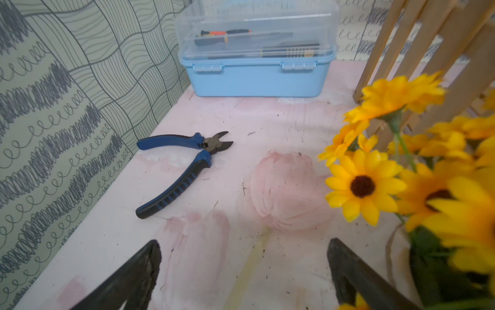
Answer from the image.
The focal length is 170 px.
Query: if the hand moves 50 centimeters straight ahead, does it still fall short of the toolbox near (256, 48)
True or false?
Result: False
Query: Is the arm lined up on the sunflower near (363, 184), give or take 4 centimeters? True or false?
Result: False
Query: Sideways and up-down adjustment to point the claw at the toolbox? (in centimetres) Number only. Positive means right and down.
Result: [2.1, -9.9]
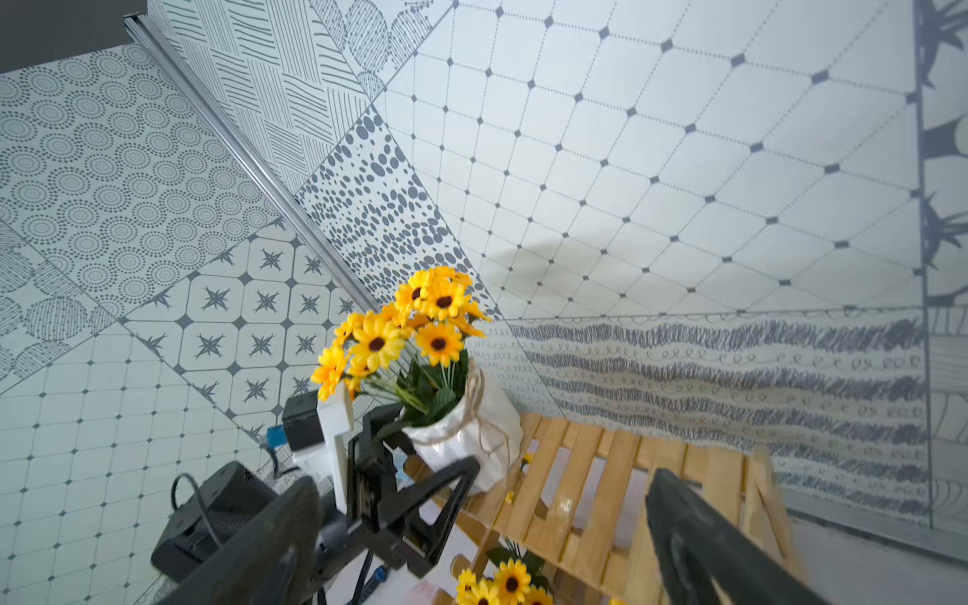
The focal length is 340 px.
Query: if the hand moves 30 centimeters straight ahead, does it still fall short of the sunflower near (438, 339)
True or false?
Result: False
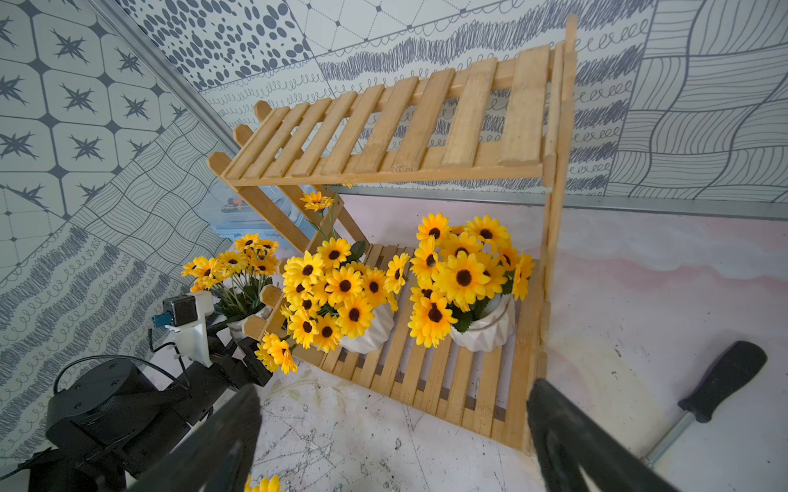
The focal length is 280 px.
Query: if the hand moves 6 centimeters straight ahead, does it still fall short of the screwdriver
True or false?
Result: True
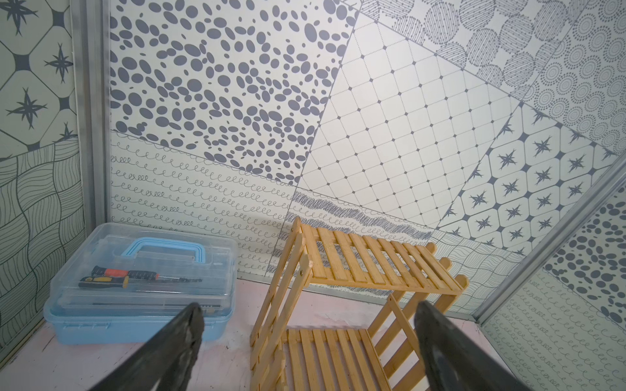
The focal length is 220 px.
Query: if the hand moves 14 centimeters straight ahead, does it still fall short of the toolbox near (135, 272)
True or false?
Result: True
